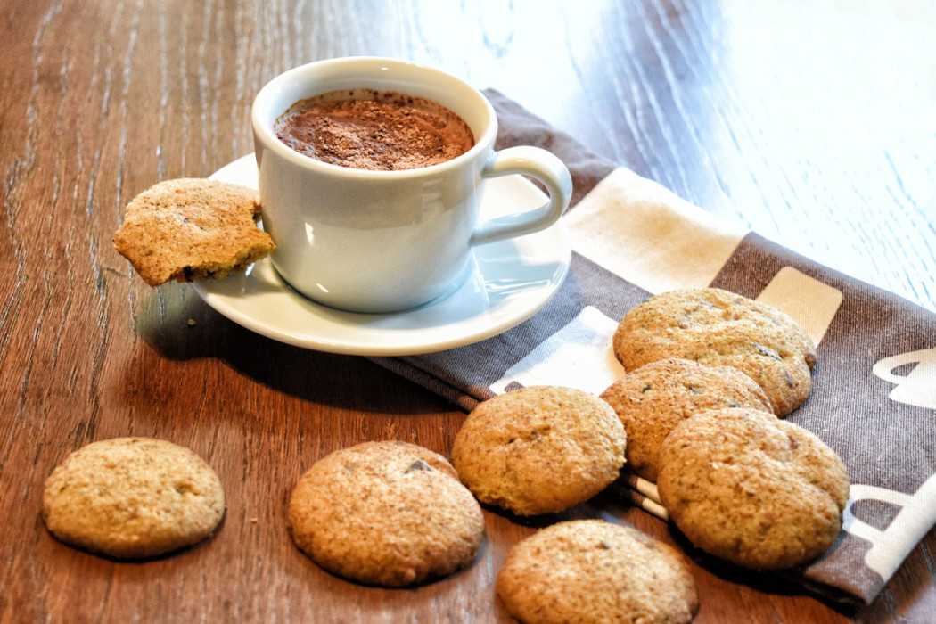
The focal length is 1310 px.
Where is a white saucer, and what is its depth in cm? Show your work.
Location: (417, 328)
Endpoints: (207, 303), (566, 269)
Size in pixels = √((566 − 207)² + (303 − 269)²) = 361 px
Real size ≈ 12.6 cm
Distance from the camera = focal length × real size ÷ size in pixels = 1310 × 12.6 ÷ 361 = 45.7 cm
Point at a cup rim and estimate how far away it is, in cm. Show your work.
Location: (348, 170)
Endpoints: (250, 112), (496, 127)
Size in pixels = √((496 − 250)² + (127 − 112)²) = 246 px
Real size ≈ 8.3 cm
Distance from the camera = focal length × real size ÷ size in pixels = 1310 × 8.3 ÷ 246 = 44.2 cm
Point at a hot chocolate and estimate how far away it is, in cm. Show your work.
Location: (374, 130)
Endpoints: (277, 125), (473, 137)
Size in pixels = √((473 − 277)² + (137 − 125)²) = 196 px
Real size ≈ 7.0 cm
Distance from the camera = focal length × real size ÷ size in pixels = 1310 × 7.0 ÷ 196 = 46.8 cm
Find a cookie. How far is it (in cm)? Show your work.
Location: (722, 340)
Endpoints: (624, 316), (813, 363)
Size in pixels = √((813 − 624)² + (363 − 316)²) = 195 px
Real size ≈ 6.8 cm
Distance from the camera = focal length × real size ÷ size in pixels = 1310 × 6.8 ÷ 195 = 45.7 cm
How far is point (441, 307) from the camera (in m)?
0.466
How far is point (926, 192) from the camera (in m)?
0.598
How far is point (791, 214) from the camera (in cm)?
57.6
